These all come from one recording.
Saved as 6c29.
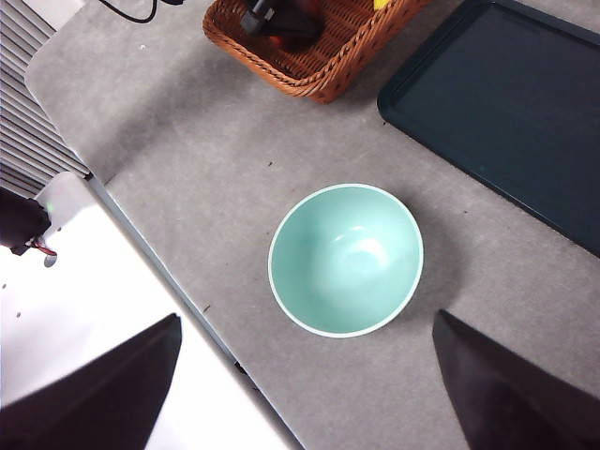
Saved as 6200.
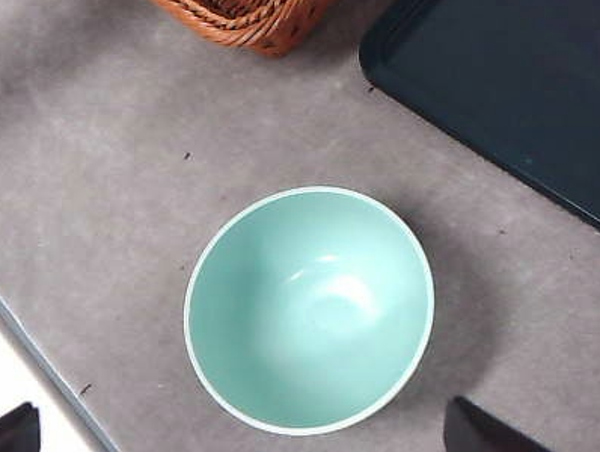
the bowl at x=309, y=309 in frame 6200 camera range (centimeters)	37.1
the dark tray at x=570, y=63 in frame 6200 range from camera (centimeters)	38.5
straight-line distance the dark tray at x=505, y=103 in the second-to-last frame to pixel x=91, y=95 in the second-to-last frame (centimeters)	52.3
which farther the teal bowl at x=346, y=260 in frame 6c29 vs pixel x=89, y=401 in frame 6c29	teal bowl at x=346, y=260 in frame 6c29
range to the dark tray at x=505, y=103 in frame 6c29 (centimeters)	37.2
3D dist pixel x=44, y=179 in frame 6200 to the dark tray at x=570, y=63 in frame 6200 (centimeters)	33.6
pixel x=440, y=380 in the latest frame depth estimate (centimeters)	34.2
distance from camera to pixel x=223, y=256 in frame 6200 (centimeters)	35.6
